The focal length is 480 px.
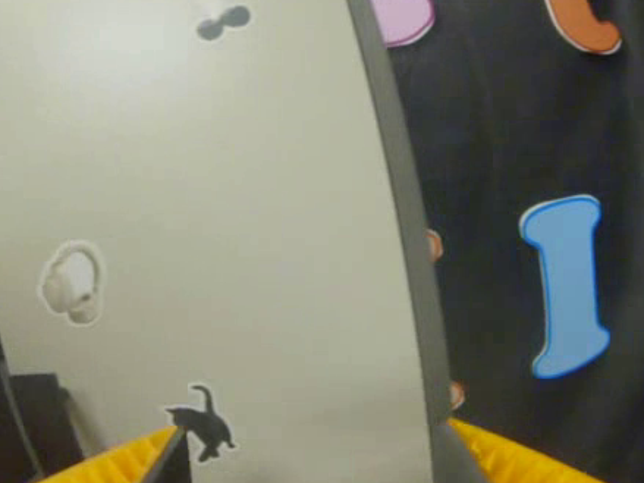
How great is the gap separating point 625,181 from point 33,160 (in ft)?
2.516

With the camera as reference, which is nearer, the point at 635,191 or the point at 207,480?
the point at 207,480

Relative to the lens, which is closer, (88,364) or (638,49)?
(88,364)

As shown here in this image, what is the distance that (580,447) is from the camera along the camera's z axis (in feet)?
2.152

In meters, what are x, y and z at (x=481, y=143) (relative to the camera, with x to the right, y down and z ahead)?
(0.225, -0.155, 0.623)

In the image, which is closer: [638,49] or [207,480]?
[207,480]

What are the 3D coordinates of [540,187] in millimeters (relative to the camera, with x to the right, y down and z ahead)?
(317, -88, 629)

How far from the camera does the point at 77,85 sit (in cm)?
25.3

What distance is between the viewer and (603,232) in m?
0.635

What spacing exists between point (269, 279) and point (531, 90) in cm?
57.2

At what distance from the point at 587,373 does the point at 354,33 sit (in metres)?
0.674

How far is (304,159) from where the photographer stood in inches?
10.59

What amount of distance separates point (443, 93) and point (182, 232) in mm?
495

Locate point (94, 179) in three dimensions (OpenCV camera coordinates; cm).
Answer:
(-13.4, -4.1, 25.4)

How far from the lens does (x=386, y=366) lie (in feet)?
0.895

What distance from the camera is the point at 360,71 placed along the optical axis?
276mm

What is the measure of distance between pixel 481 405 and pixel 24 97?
69.0 cm

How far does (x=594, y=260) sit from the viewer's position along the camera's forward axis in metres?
0.636

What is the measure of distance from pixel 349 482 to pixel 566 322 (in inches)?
20.06

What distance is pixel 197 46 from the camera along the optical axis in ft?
0.861

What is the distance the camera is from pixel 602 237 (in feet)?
2.083
